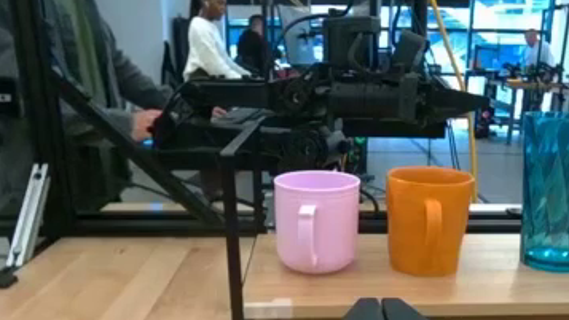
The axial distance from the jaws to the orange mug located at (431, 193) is 37 cm.
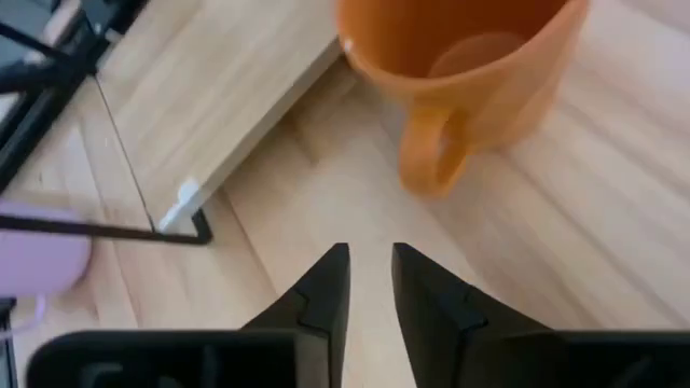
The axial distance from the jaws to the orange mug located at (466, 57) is 13 cm.
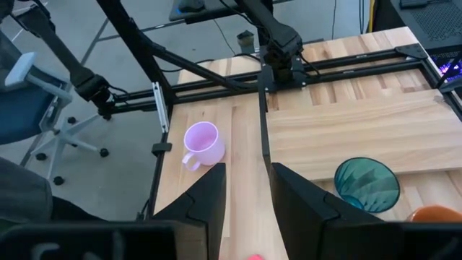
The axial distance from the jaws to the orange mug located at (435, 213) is 21 cm.
